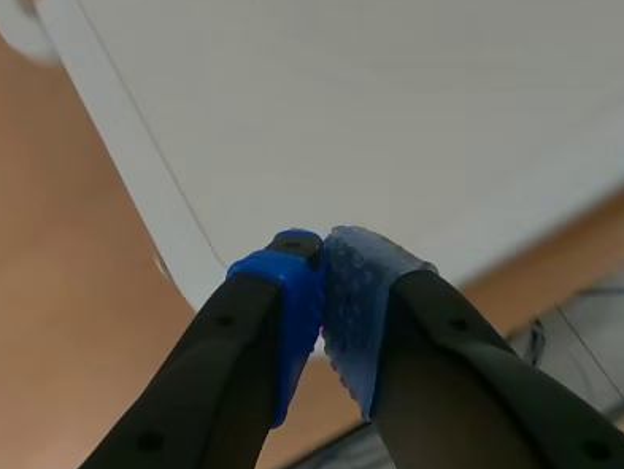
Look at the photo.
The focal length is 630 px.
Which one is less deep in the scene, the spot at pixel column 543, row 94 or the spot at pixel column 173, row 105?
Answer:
spot at pixel column 543, row 94
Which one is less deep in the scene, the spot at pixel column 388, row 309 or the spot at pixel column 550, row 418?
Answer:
spot at pixel column 550, row 418
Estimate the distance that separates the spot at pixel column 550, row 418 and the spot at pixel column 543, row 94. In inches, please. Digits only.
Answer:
6.9
